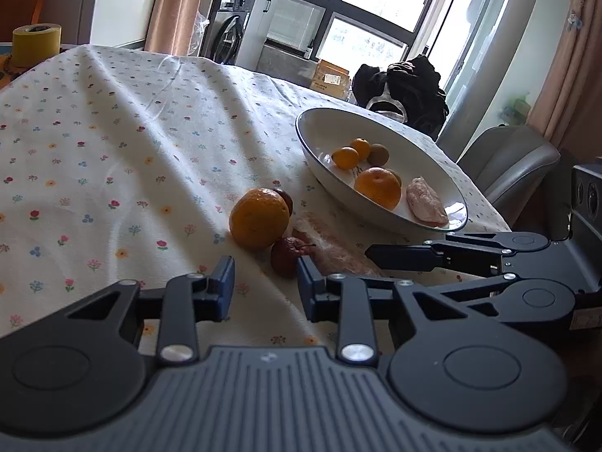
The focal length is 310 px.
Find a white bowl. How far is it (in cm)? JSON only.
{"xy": [324, 130], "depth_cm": 34.1}
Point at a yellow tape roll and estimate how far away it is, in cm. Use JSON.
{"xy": [37, 42], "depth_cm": 30.0}
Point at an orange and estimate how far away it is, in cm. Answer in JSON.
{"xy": [260, 217], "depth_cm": 18.4}
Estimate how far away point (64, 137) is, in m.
0.220
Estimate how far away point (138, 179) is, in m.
0.214
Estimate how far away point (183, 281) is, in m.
0.097
